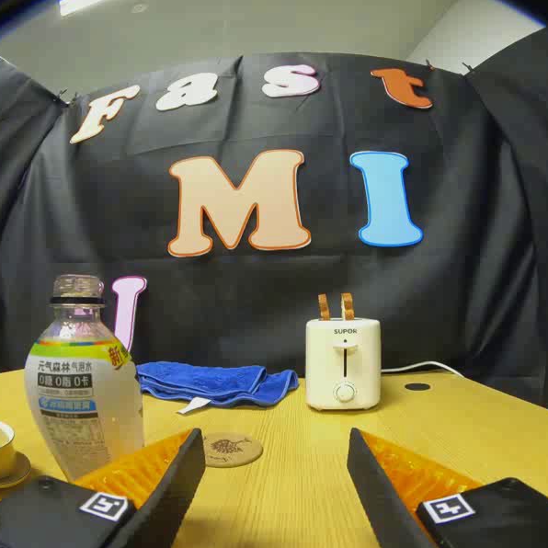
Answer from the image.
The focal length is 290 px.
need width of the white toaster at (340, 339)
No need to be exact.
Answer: 12 cm
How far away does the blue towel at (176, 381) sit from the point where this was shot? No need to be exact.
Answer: 58 cm
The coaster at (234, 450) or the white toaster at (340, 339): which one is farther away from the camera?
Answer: The white toaster
